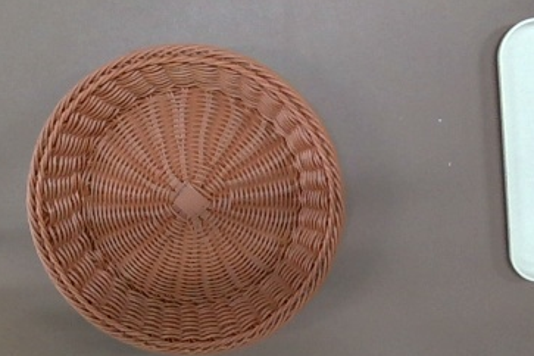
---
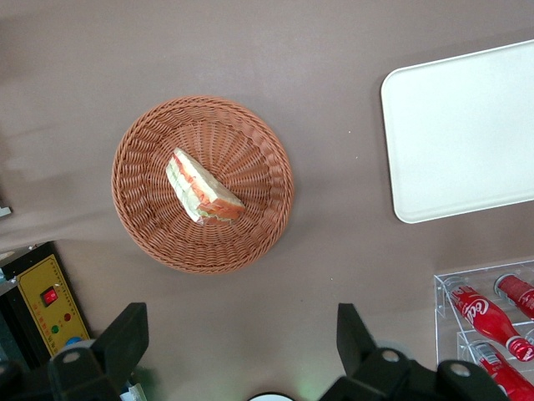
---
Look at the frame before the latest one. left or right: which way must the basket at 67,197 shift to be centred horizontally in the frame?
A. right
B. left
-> A
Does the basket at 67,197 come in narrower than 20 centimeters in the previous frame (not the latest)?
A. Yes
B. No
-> B
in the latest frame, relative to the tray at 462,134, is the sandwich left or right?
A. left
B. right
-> A
